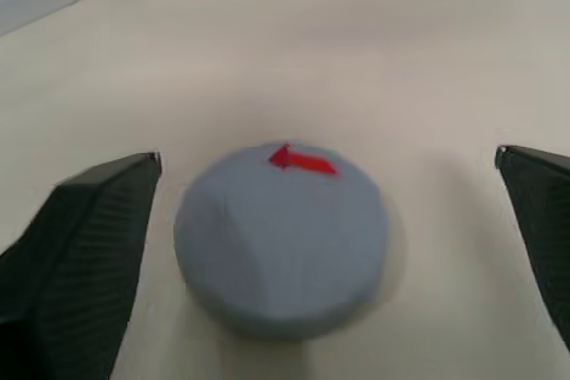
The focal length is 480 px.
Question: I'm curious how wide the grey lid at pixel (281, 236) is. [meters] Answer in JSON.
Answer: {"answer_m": 0.046}

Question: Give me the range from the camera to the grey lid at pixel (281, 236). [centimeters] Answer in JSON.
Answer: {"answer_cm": 10.3}

